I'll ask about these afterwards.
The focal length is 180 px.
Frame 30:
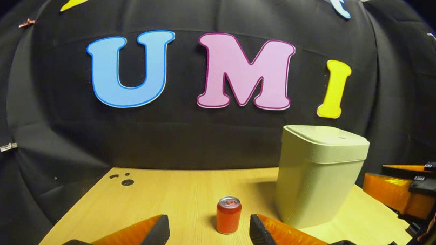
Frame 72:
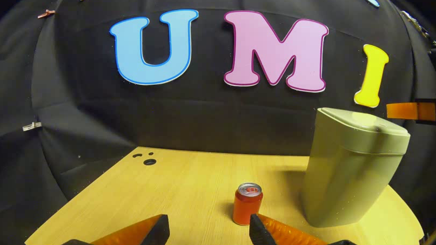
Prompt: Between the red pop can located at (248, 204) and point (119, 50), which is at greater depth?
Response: Point (119, 50).

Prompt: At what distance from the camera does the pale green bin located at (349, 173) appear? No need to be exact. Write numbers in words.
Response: Twenty-four centimetres.

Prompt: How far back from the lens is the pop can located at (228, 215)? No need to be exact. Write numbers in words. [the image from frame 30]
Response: Thirty-five centimetres.

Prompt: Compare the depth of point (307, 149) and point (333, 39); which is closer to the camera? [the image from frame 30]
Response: Point (307, 149).

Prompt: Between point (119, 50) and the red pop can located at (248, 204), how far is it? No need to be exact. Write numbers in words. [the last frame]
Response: Seventy-one centimetres.

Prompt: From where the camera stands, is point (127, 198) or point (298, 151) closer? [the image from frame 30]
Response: Point (298, 151).

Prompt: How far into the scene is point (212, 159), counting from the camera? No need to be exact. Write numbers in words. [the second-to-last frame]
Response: Seventy-one centimetres.

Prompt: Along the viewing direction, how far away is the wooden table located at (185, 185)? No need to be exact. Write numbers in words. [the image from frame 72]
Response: Fifty centimetres.

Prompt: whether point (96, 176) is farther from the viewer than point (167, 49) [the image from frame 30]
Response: Yes.

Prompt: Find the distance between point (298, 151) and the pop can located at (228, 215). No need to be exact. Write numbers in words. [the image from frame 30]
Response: Twenty-four centimetres.

